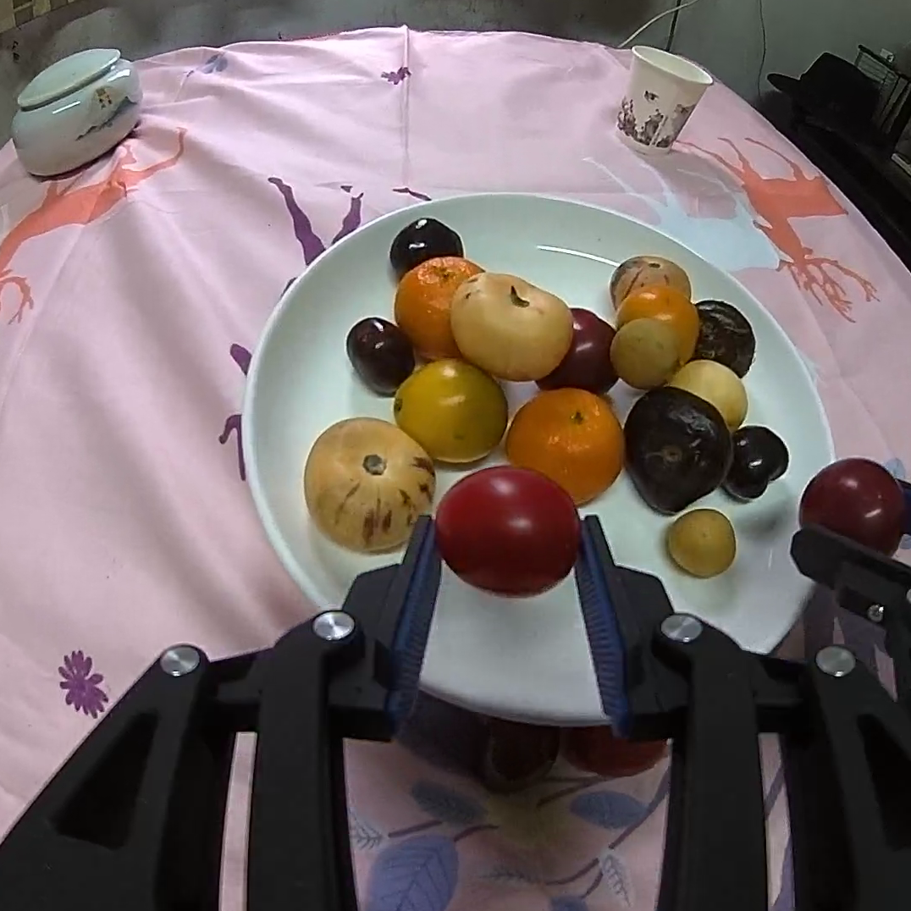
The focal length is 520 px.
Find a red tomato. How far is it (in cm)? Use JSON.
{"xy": [506, 530], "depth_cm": 10.4}
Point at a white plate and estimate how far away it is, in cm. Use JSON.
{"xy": [777, 367], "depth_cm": 24.2}
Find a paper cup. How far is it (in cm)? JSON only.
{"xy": [663, 101], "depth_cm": 35.8}
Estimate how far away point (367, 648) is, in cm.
7.6
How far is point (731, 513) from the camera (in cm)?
21.2
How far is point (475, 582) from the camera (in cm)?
10.8
